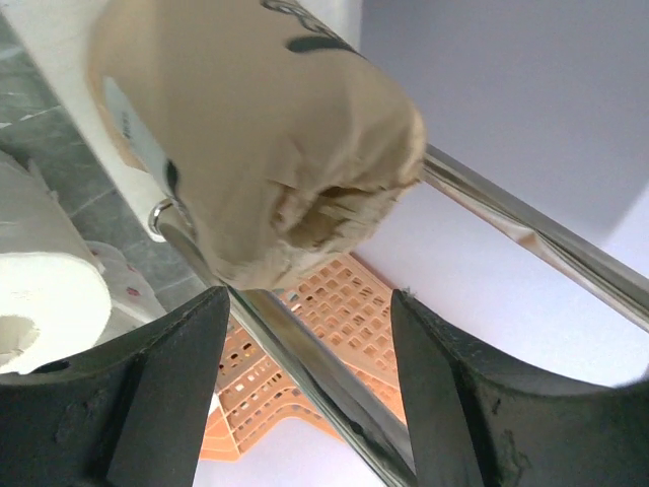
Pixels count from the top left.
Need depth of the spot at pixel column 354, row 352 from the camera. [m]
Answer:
0.486 m.
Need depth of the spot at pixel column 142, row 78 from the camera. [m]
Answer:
0.154 m.
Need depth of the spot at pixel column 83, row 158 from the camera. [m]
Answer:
0.267 m.
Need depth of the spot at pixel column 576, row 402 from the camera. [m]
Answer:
0.045 m.
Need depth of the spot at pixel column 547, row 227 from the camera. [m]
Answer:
0.241 m.
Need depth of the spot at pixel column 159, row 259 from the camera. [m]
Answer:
0.380 m.
